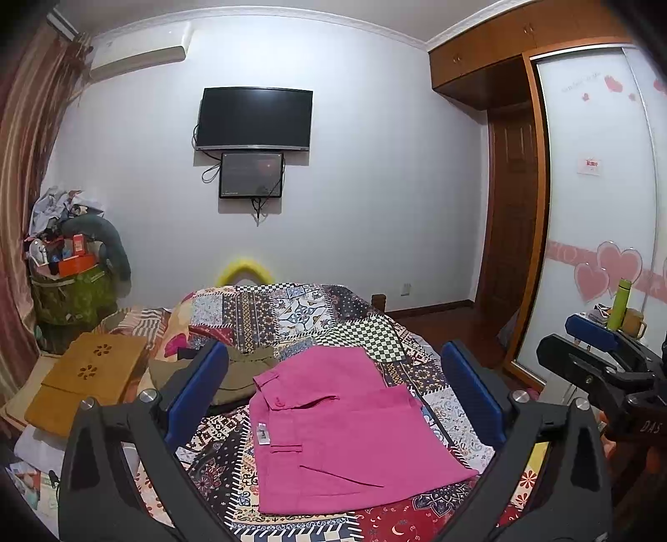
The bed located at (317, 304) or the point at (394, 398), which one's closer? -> The point at (394, 398)
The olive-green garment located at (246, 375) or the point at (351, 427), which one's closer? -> The point at (351, 427)
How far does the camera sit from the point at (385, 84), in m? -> ~1.587 metres
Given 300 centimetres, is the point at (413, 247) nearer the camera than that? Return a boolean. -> True
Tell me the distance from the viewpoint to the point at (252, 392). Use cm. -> ~51.5 centimetres
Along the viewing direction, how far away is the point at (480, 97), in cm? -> ~160.7 centimetres
